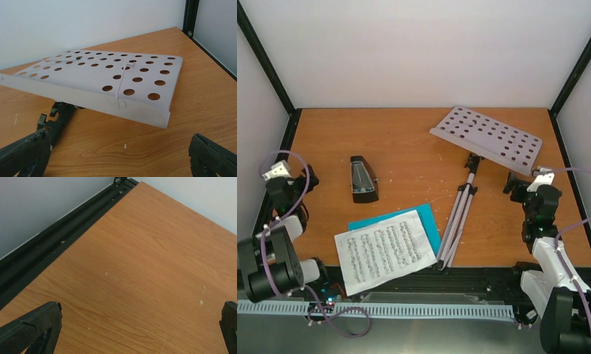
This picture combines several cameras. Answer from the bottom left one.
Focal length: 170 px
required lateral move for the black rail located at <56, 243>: Left
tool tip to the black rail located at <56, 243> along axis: 17.3 cm
